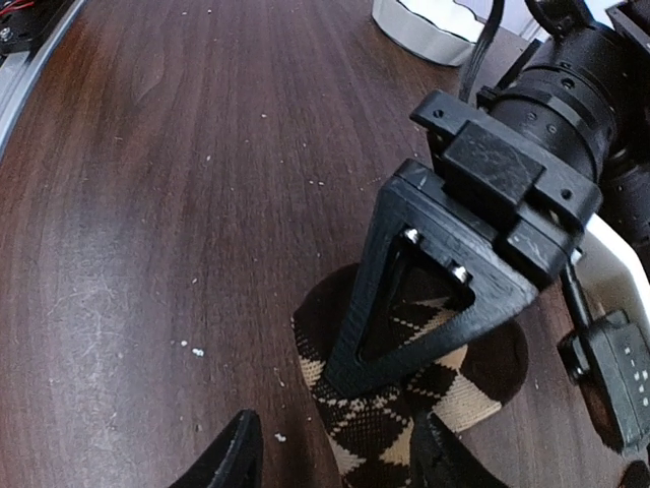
**Question:** The gripper must shift which way to line up with the sock seen at column 465, row 386, left or right? Use a full sentence.
**Answer:** Relative to the end effector, the sock seen at column 465, row 386 falls on the right.

**Question:** In the direction the gripper is pointing, how far off is the sock seen at column 465, row 386 in inches? Use a full sentence.
**Answer:** The sock seen at column 465, row 386 lies ahead of the gripper tips, along the gripper axis, by 1.9 inches.

